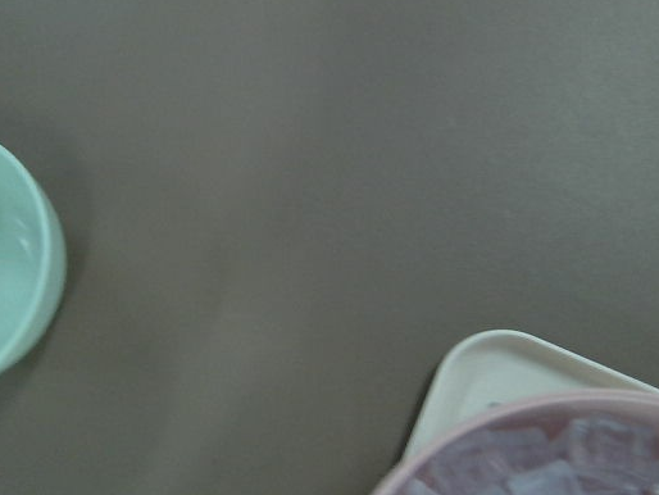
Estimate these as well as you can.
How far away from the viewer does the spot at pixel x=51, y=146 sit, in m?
~0.34m
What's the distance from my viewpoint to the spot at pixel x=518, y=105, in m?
~0.33m
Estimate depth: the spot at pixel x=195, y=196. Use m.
~0.33m
